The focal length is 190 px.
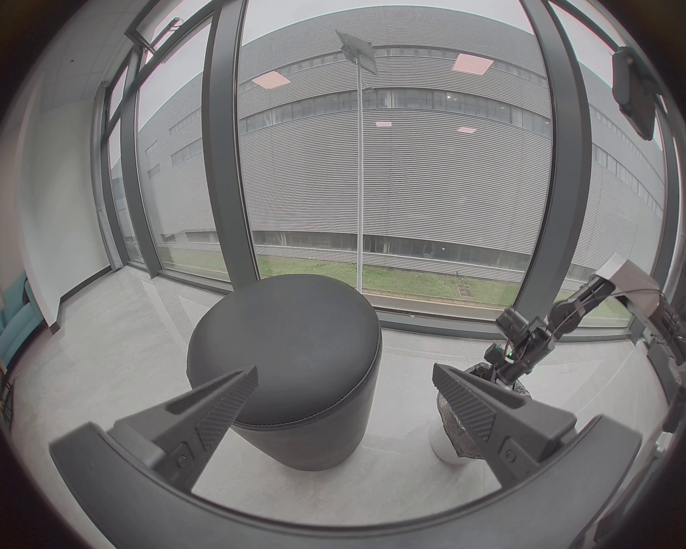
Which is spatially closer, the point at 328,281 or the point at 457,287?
the point at 328,281

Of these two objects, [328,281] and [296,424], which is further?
[328,281]

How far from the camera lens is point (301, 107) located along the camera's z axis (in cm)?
56.0

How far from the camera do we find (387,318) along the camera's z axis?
844 mm

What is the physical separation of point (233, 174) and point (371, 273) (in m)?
0.796

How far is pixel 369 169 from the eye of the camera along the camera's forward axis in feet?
2.063

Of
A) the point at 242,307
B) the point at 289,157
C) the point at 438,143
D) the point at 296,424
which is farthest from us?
the point at 289,157

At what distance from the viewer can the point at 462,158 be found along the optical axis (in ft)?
1.690

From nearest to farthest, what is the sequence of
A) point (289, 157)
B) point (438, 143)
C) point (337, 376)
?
point (337, 376), point (438, 143), point (289, 157)

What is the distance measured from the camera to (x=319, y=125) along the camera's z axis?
0.584 m

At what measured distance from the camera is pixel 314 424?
0.528 ft

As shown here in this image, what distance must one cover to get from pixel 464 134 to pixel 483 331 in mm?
821

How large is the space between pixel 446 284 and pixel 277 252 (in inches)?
32.87

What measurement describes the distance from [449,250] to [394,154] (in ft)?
1.408

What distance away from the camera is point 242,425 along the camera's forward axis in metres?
0.148

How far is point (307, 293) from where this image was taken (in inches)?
12.48

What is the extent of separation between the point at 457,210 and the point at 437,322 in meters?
0.501

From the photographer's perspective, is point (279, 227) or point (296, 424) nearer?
point (296, 424)

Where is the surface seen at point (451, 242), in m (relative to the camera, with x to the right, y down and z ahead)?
(0.432, -0.136, 0.671)

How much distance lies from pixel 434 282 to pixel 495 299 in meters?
0.320

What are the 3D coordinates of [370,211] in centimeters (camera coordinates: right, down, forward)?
(10.7, -25.8, 70.8)

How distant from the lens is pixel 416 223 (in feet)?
2.224

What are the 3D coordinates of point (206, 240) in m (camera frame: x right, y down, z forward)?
(-0.887, -0.230, 1.017)
